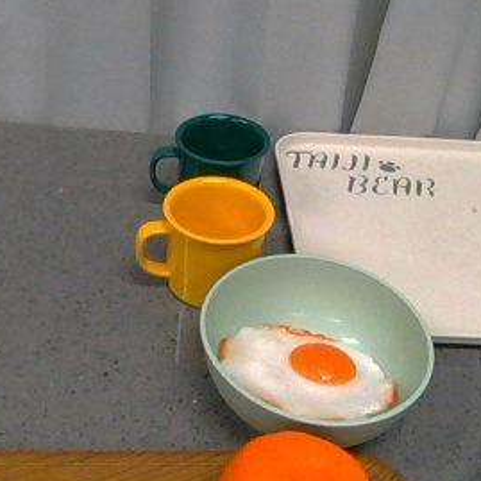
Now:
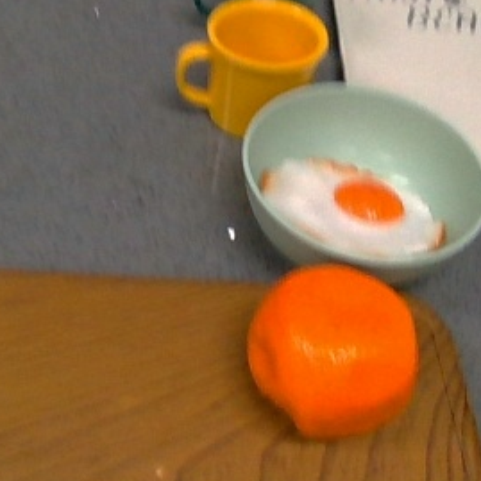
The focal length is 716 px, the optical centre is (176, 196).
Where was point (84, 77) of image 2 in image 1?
[50, 255]
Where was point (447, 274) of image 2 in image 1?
[404, 432]
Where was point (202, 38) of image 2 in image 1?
[159, 216]
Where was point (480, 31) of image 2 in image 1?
[414, 196]
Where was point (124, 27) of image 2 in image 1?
[86, 206]
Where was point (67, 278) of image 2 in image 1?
[35, 456]
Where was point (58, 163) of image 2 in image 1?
[25, 340]
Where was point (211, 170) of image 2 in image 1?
[173, 341]
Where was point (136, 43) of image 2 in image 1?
[98, 221]
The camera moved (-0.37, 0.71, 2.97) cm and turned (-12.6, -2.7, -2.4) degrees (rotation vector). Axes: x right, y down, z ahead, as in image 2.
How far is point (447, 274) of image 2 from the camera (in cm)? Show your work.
Same point in image 1: (404, 432)
Lens distortion: small
Without the rotation = (404, 432) rotated by (12.6, 2.7, 2.4) degrees = (423, 279)
Parallax in x = 423 − 447 = -24 px
Pixels from centre = 423 − 176 = 247 px
Depth = (focal length × move right − pixels from centre × move ahead) / parallax = (716 × (-0.37) − 247 × 2.97) / (-24) = (-264.92 − 733.59) / (-24) = -998.51 / (-24) = 41.6 cm
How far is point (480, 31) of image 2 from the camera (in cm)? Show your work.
Same point in image 1: (414, 196)
Lens distortion: small
Without the rotation = (414, 196) rotated by (12.6, 2.7, 2.4) degrees = (461, 46)
Parallax in x = 461 − 480 = -19 px
Pixels from centre = 461 − 176 = 285 px
Depth = (focal length × move right − pixels from centre × move ahead) / parallax = (716 × (-0.37) − 285 × 2.97) / (-19) = (-264.92 − 846.45) / (-19) = -1111.37 / (-19) = 58.5 cm
